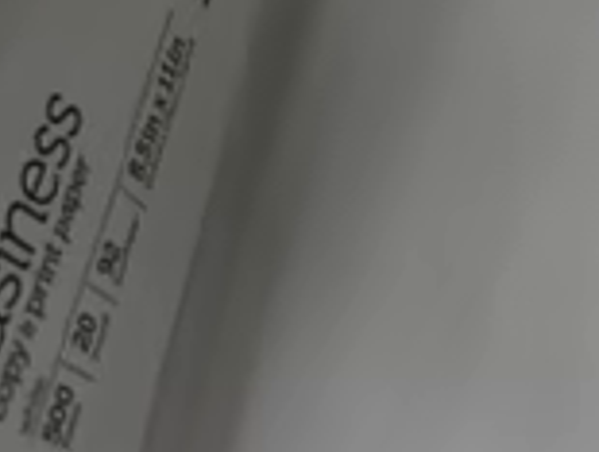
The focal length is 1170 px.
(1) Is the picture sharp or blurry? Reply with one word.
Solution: Blurry
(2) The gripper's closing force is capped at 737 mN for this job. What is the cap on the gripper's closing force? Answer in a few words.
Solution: 737 mN
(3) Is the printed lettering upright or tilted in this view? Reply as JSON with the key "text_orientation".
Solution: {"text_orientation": "tilted"}
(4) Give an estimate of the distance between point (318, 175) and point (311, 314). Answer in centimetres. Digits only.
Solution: 2
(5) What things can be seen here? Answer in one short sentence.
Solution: A printed copy paper package is on the left, next to a plain grey surface.
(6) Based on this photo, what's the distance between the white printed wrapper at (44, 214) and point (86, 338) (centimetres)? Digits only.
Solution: 2
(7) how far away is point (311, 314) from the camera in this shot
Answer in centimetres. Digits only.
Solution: 17
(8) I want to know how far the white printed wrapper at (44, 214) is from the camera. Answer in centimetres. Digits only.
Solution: 15
